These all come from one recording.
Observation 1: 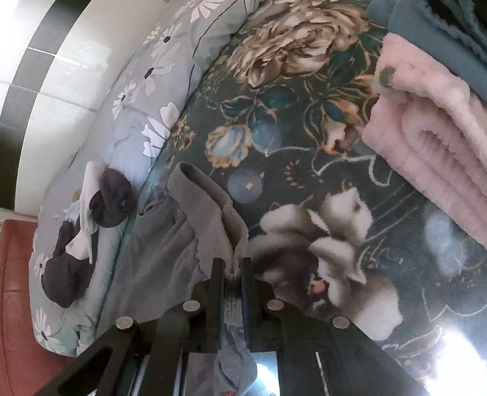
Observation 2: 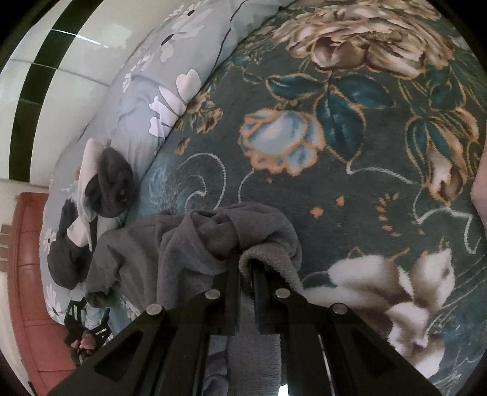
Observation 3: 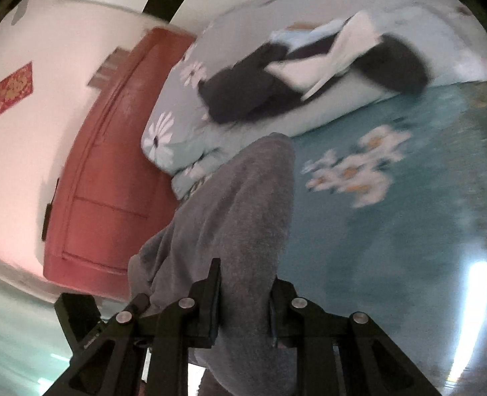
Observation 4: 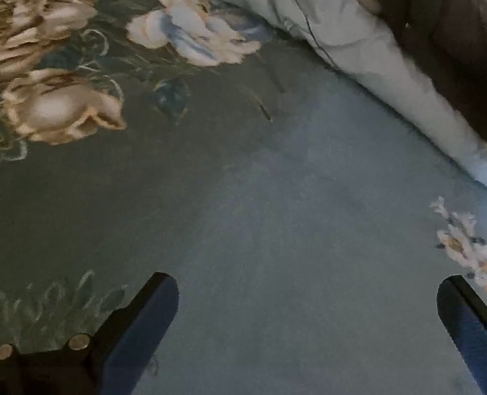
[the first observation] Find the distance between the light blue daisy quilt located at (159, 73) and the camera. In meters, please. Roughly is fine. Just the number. 0.37
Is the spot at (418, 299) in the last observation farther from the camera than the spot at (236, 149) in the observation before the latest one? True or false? False
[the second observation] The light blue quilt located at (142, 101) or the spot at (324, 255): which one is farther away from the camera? light blue quilt located at (142, 101)
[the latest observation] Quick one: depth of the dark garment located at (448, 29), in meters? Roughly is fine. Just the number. 0.28
